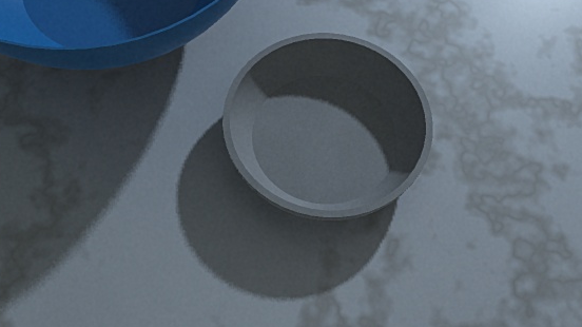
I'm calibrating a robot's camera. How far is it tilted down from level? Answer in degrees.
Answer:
64
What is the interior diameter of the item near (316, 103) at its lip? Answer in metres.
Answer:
0.08
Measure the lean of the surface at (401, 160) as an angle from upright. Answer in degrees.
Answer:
46
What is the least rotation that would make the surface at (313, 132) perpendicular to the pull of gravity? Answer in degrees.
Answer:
0
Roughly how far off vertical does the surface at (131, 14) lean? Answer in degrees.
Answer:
90
